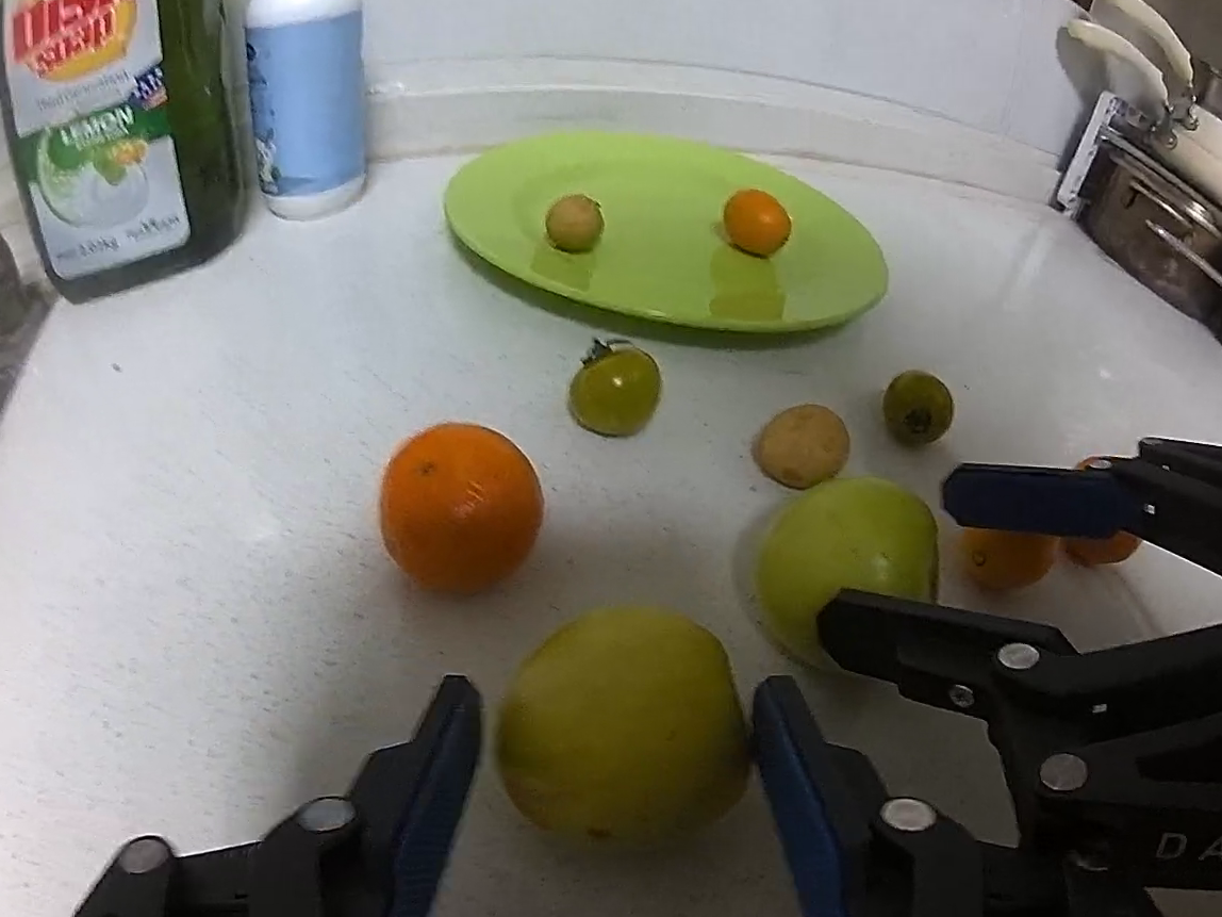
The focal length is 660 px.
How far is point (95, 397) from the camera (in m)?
0.194
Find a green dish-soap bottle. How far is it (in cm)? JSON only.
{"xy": [130, 211], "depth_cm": 20.9}
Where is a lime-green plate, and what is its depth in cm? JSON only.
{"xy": [662, 260], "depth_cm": 28.3}
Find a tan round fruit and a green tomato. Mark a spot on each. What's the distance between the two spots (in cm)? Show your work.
Tan round fruit: pixel (797, 447), depth ≈ 19.3 cm
Green tomato: pixel (614, 389), depth ≈ 19.3 cm
Offset in the image plane ≈ 5.8 cm
Depth offset = 19.3 − 19.3 = 0.0 cm
Distance = √(offset in the image plane² + depth offset²) = √(5.8² + 0.0²) = 5.8 cm
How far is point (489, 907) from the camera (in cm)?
11.9
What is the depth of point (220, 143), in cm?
22.9
